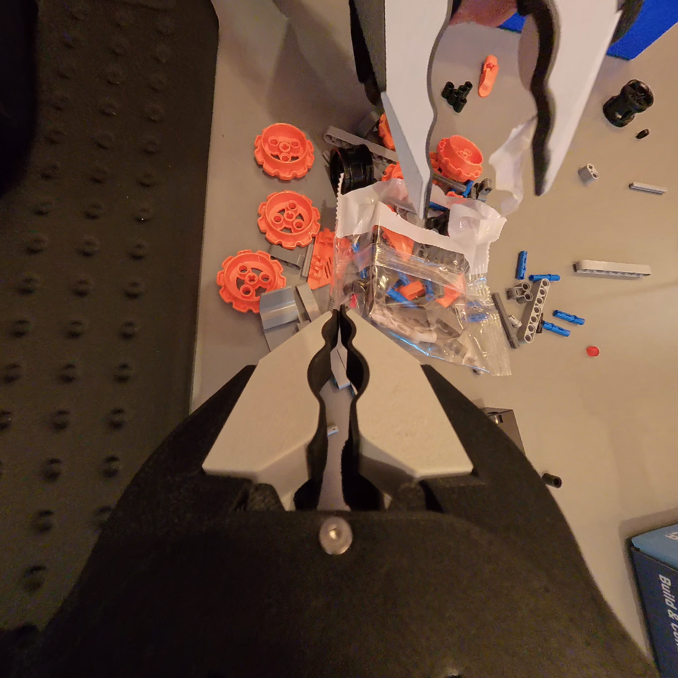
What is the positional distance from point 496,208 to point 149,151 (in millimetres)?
247

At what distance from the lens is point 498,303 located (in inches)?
8.28

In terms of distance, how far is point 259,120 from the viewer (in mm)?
204

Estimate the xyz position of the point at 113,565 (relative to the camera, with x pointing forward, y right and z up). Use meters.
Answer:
(0.049, -0.039, -0.039)

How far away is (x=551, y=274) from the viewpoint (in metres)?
0.222

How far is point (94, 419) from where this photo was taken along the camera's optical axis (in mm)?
136

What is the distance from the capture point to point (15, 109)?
0.148m

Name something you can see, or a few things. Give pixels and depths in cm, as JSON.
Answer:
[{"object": "white scrap", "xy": [510, 168], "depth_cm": 15.1}, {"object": "black studded mat", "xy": [91, 220], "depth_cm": 15.2}]

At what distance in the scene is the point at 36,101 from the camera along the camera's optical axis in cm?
15.8

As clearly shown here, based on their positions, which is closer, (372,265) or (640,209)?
(372,265)

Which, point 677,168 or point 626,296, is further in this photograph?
point 677,168

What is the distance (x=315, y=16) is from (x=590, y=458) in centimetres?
40.2

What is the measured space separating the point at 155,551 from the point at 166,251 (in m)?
0.153

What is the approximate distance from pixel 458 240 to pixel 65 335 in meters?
0.213

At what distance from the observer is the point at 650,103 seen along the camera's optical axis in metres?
0.260

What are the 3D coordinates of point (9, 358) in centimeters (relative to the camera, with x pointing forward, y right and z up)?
(13.4, -15.5, -0.9)

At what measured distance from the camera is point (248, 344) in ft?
0.576

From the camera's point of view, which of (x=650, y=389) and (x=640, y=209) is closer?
(x=650, y=389)
